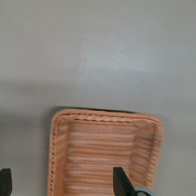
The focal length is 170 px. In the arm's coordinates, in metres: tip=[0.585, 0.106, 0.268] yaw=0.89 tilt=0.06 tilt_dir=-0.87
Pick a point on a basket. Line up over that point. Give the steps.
Basket: pixel (104, 160)
Where the gripper would land: (68, 118)
Gap right in the picture ≈ 0.087 m
Gap up in the picture ≈ -0.126 m
Picture right, in the arm's axes = (cos(yaw), sin(yaw)) = (cos(0.89), sin(0.89)) = (0.629, 0.777)
Picture up, in the arm's axes = (-sin(yaw), cos(yaw)) = (-0.777, 0.629)
Move = gap right * picture right + gap up * picture up = 0.087 * (0.629, 0.777) + (-0.126) * (-0.777, 0.629) = (0.153, -0.012) m
Goal = tip + move = (0.585, 0.106) + (0.153, -0.012) = (0.738, 0.094) m
Length of the move = sqrt(0.153^2 + (-0.012)^2) = 0.153 m
Lined up to begin with (within 0.02 m)? 0.153 >= 0.02, so no
